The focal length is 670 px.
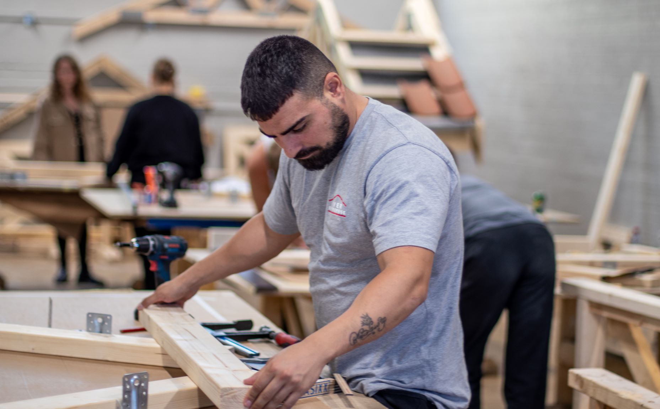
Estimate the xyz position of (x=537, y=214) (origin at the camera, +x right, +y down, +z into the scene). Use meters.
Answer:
(1.38, 0.06, 4.43)

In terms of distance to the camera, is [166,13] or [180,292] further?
[166,13]

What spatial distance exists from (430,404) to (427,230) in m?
0.44

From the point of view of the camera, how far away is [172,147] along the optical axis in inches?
193

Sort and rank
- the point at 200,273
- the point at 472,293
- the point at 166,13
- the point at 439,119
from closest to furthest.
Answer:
the point at 200,273, the point at 472,293, the point at 439,119, the point at 166,13

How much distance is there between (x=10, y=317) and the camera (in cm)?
210

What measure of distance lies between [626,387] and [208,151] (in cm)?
772

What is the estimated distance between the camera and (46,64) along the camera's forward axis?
8742mm

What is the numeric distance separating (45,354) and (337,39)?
158 inches

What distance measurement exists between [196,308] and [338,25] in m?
3.75

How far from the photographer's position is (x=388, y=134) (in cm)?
151

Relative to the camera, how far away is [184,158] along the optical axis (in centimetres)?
504

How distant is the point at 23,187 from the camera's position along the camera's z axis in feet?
15.6

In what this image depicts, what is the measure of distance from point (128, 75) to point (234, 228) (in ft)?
16.9

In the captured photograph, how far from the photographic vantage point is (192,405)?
149 cm

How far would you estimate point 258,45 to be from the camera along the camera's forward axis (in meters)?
1.51

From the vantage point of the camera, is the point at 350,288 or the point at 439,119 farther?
the point at 439,119

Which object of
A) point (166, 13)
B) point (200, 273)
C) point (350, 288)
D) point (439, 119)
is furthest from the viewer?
point (166, 13)

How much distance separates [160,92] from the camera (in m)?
4.89

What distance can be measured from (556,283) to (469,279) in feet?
1.84

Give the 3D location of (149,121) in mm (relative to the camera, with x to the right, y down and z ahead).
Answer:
(-1294, -593, 4797)

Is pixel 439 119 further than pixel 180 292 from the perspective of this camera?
Yes

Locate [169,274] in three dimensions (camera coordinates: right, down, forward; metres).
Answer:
(-0.52, 0.23, 2.18)
